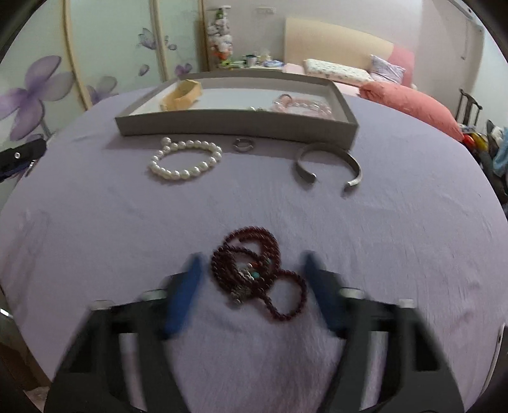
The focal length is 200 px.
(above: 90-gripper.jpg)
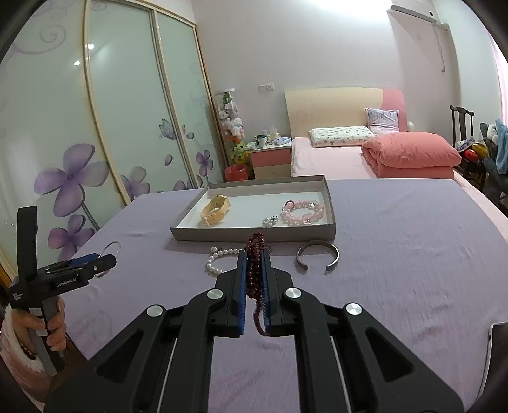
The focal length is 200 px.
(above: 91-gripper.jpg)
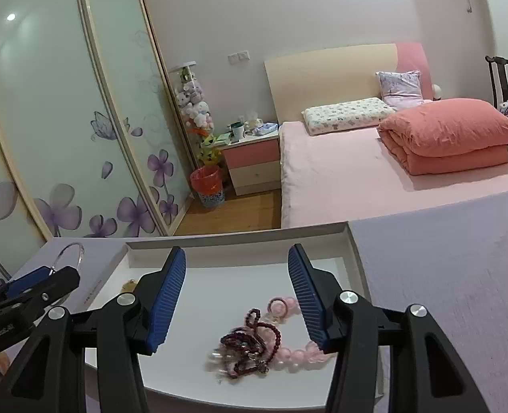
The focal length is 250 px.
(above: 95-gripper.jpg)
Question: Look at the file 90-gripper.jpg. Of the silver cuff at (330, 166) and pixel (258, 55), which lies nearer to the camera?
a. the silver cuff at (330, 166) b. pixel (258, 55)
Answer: a

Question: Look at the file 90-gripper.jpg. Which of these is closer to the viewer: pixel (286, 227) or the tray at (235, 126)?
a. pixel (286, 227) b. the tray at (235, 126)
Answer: a

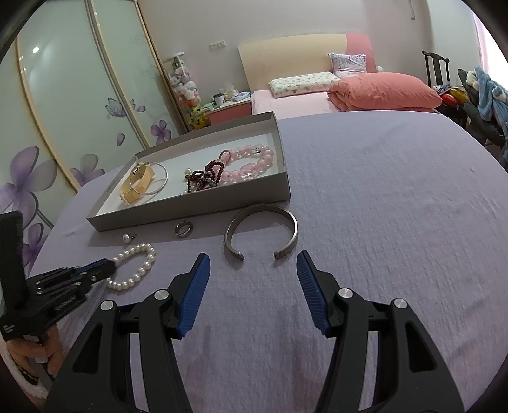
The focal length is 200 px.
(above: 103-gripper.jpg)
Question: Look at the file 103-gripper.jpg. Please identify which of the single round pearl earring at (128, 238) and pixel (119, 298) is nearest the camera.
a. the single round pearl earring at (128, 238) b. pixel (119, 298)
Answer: b

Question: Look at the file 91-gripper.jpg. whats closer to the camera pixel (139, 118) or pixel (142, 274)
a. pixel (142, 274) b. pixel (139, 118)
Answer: a

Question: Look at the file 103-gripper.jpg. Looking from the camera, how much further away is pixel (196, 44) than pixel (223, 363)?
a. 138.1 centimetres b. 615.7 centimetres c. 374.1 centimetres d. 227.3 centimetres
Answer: a

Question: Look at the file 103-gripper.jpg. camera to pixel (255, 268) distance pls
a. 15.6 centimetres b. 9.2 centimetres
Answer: a

